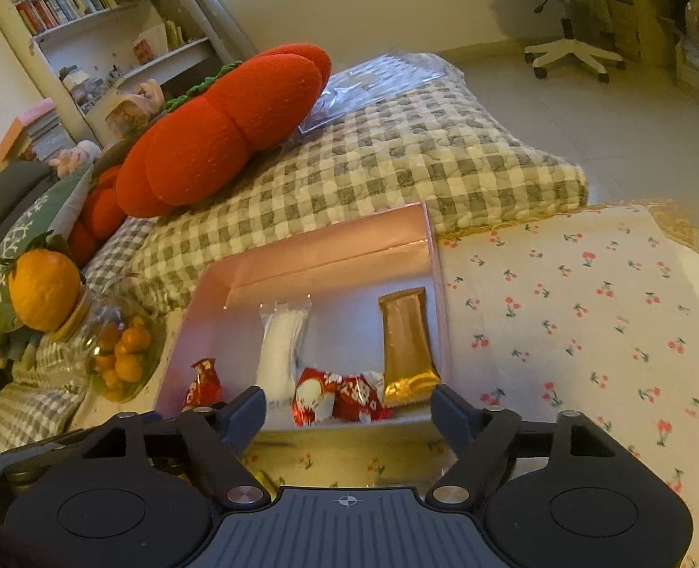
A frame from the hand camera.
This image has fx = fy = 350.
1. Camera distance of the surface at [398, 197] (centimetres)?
Approx. 33.2 cm
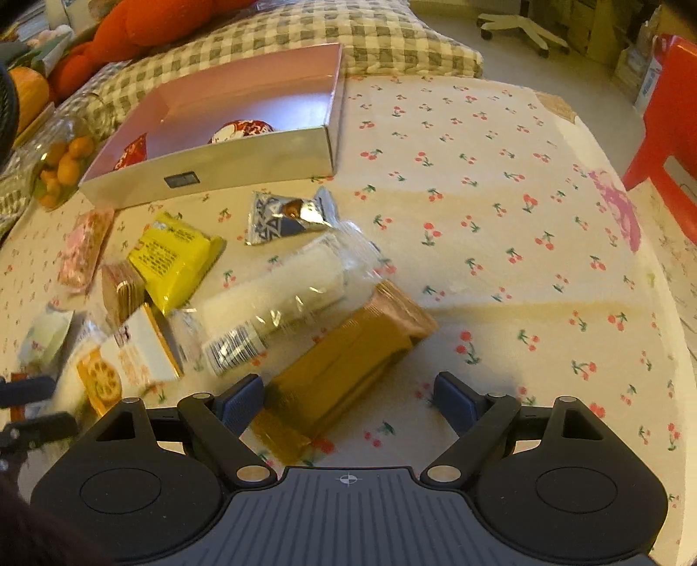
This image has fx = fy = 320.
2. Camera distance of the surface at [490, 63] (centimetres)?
Approx. 103.9 cm
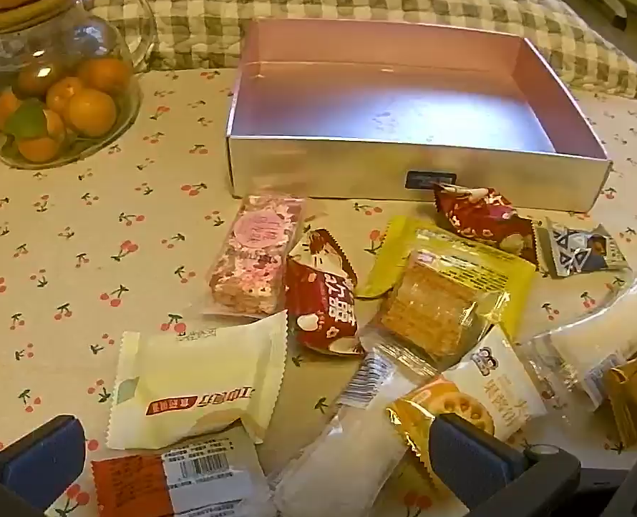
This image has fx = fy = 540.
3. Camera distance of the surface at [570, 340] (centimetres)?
Approx. 25.1 cm
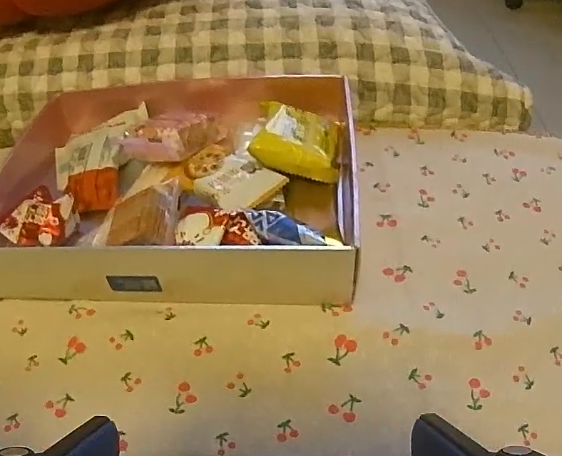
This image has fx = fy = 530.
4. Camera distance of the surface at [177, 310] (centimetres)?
Approx. 30.2 cm
